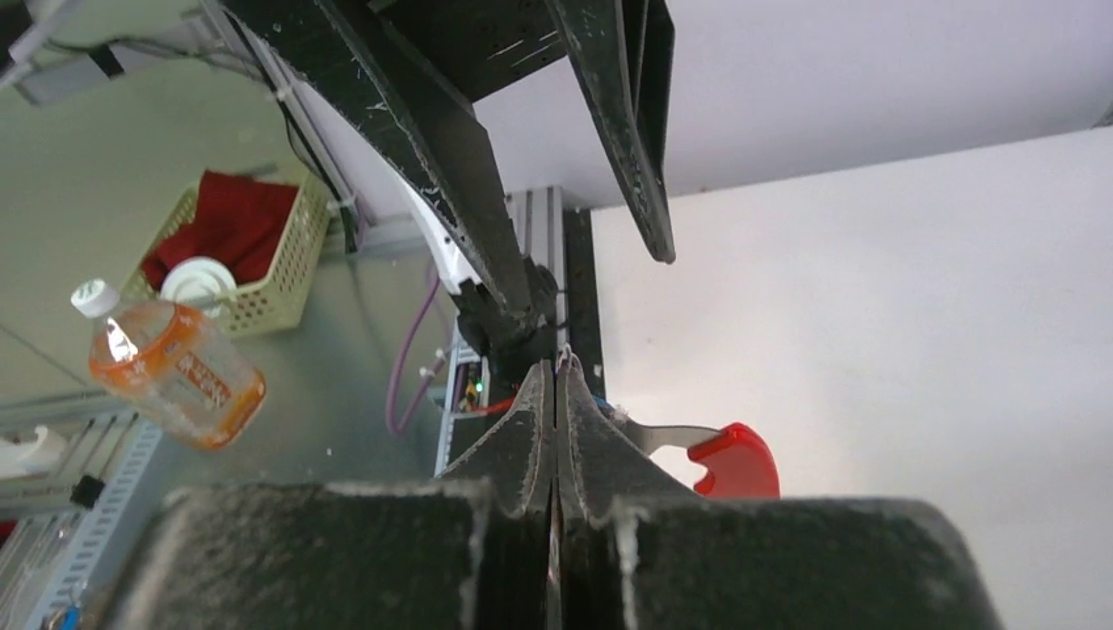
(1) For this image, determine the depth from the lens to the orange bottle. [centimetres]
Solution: Depth: 51.2 cm.
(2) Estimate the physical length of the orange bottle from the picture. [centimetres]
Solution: Approximately 19.6 cm.
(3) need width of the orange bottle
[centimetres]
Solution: I'd say 10.0 cm.
